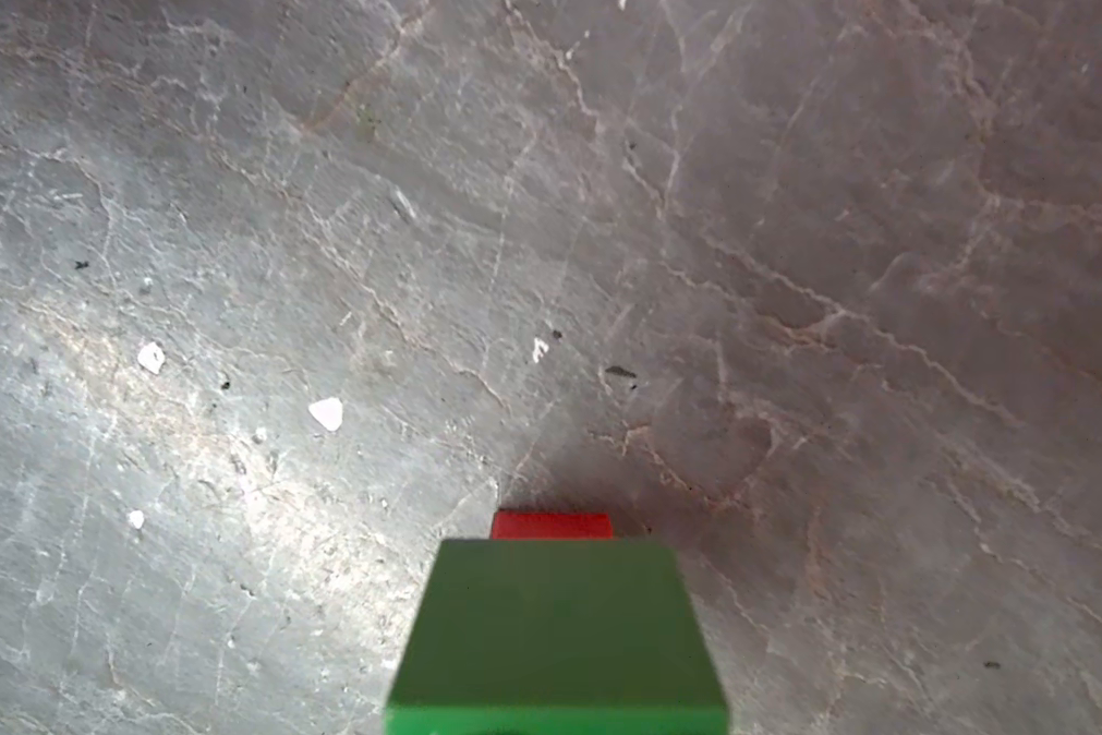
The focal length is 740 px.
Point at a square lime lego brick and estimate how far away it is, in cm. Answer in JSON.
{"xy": [557, 711], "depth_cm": 6.7}
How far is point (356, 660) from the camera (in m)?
0.22
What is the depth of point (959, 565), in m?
0.21
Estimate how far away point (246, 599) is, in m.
0.21
